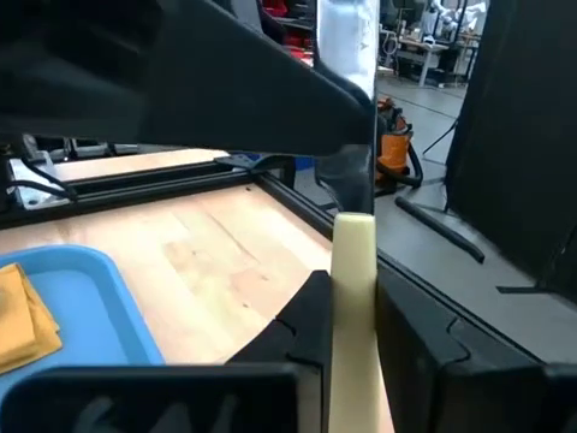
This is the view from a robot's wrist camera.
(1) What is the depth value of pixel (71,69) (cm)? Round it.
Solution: 7 centimetres
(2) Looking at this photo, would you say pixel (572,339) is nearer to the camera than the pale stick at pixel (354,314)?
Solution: Nope
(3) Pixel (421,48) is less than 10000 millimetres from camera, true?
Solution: Yep
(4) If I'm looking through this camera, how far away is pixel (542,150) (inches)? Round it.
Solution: 73 inches
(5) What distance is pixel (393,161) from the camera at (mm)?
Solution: 2638 millimetres
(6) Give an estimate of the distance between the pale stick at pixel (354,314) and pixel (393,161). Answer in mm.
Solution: 2672 millimetres
